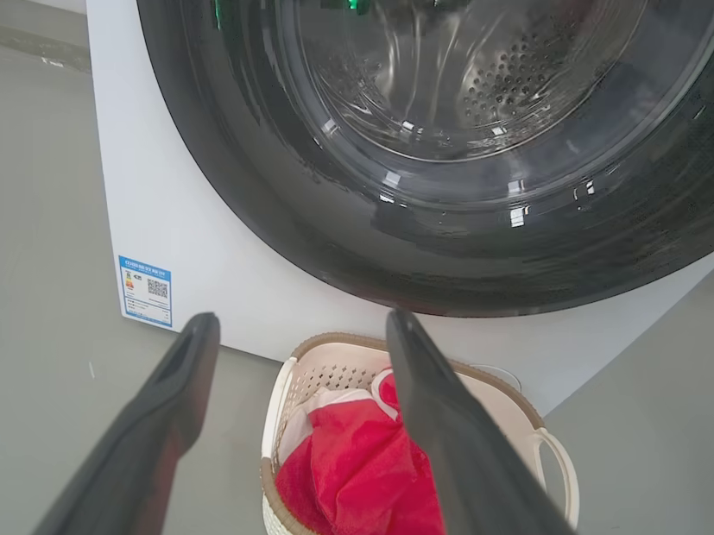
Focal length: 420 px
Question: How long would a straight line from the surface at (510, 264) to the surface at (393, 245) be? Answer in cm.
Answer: 11.1 cm

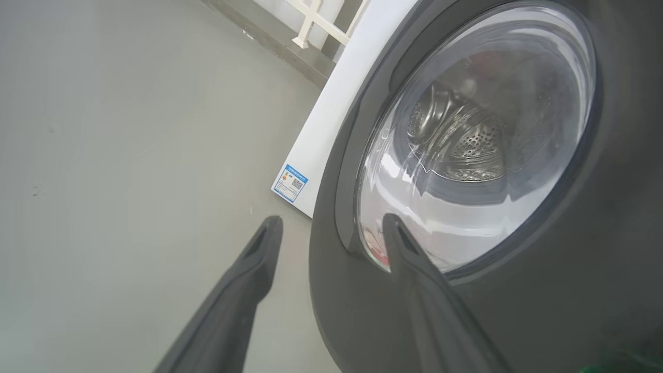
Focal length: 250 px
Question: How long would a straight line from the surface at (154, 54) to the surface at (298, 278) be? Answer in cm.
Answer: 85.2 cm

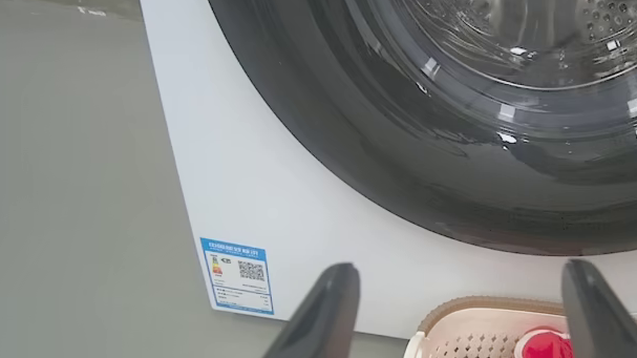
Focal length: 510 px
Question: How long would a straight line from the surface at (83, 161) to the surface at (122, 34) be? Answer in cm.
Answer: 43.7 cm

